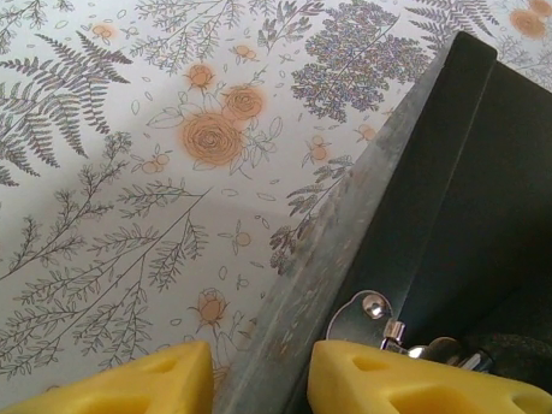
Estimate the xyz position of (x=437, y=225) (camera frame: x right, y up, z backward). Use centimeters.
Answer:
(4.3, -0.5, -12.5)

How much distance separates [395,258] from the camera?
0.11m

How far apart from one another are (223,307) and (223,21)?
0.24 m

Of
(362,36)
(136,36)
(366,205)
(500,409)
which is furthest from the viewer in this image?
(362,36)

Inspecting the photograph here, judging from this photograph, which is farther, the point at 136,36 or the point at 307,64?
the point at 307,64

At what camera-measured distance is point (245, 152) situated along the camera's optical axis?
0.33 meters

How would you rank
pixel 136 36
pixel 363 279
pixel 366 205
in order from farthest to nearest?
pixel 136 36 > pixel 366 205 > pixel 363 279

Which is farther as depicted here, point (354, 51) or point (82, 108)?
point (354, 51)

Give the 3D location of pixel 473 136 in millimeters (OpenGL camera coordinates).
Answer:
(60, 22, -142)

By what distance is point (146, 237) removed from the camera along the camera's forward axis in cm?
28.6

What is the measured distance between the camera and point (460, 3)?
46.3 centimetres

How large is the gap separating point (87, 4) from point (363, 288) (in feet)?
1.15

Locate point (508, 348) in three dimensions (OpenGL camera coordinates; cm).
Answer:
(4.8, -2.9, -9.6)

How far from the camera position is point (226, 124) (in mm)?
336

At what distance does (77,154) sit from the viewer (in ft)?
0.99

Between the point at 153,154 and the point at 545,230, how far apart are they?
24.3 centimetres

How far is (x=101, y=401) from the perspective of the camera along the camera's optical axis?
0.236 feet

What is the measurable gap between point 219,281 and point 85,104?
154 mm

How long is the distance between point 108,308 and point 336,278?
18.9 cm

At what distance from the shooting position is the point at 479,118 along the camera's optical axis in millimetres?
145

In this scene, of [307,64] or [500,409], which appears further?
[307,64]

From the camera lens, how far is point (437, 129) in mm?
132

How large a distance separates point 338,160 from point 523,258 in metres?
0.22
